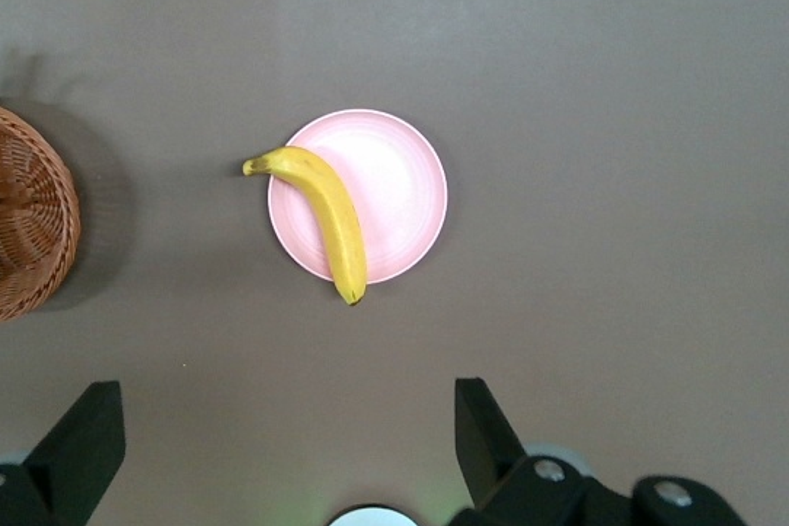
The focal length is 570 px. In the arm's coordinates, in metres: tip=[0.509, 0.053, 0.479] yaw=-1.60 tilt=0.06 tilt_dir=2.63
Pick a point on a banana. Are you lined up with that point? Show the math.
Banana: at (299, 166)
Going straight down, the gripper lands at: (323, 170)
Error right in the image ≈ -0.025 m
Error up in the image ≈ 0.005 m
Image right, in the arm's axes = (cos(yaw), sin(yaw)) = (cos(-1.60), sin(-1.60)) = (-0.029, -1.000)
Image up, in the arm's axes = (-sin(yaw), cos(yaw)) = (1.000, -0.029)
Move = error right * image right + error up * image up = -0.025 * (-0.029, -1.000) + 0.005 * (1.000, -0.029) = (0.006, 0.025) m
Goal = tip + move = (0.509, 0.053) + (0.006, 0.025) = (0.515, 0.078) m
Length of the move = sqrt(0.006^2 + 0.025^2) = 0.026 m
Lined up (within 0.02 m)? 0.026 >= 0.02, so no
